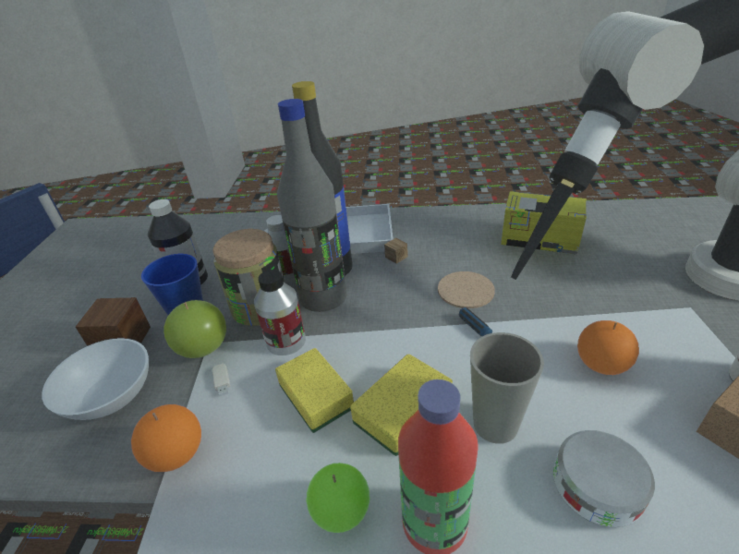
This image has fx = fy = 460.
Operator: Distance of the bottle at pixel [309, 217] relative to the block at pixel [395, 250], in cm? A rough figure will do. Digits only.
Robot: 21
Operator: Distance of the box at pixel [528, 215] relative to the cup at pixel [172, 272], in cm? A rough figure will do. Digits only.
Robot: 58
Operator: Distance of pixel [314, 116] relative to pixel [97, 386], in cm? A rough figure will do. Digits only.
Robot: 46
Operator: Distance of pixel [529, 355] relative to pixel [519, 307], in cm? A rough figure will do. Digits only.
Robot: 22
Operator: Distance of pixel [349, 223] relative to pixel [314, 405], in cm? A rough figure will do. Digits only.
Robot: 45
